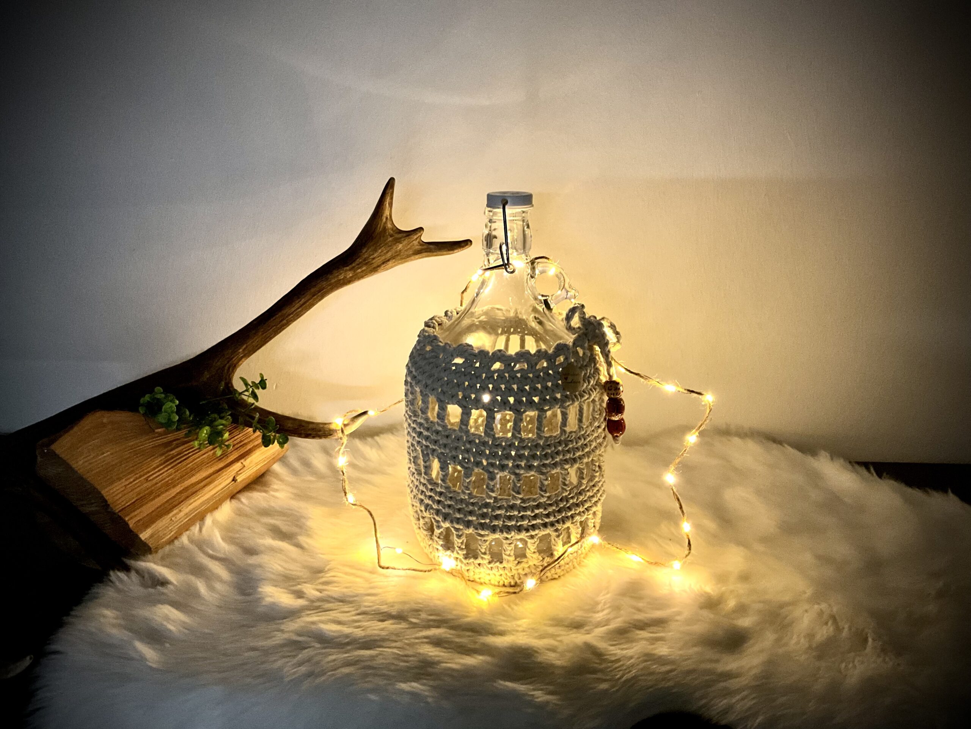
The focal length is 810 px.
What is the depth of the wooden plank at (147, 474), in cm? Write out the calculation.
Edges: (37, 452), (285, 450)
Actual size ≈ 28.1 cm
Size in the image = √((285 − 37)² + (452 − 450)²) = 248 px
Depth = focal length × actual size ÷ size in the image = 810 × 28.1 ÷ 248 = 91.8 cm
